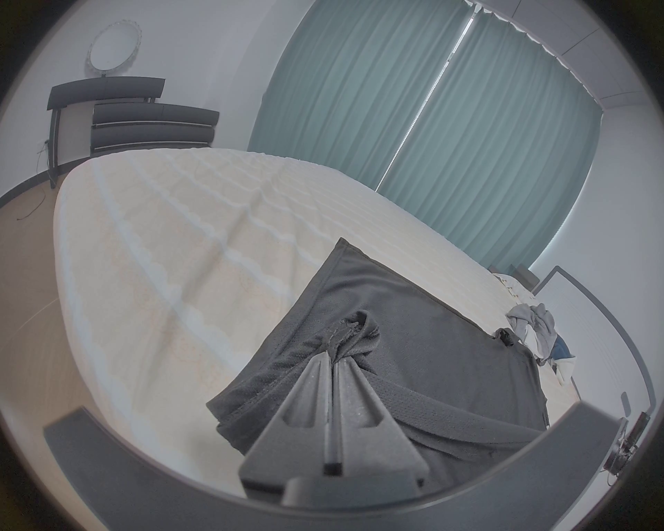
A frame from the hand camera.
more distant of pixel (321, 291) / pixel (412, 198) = pixel (412, 198)
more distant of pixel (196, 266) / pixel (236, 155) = pixel (236, 155)
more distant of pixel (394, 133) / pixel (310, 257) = pixel (394, 133)
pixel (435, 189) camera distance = 1.34 meters
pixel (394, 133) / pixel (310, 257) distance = 1.65 meters
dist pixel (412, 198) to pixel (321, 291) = 1.59 meters
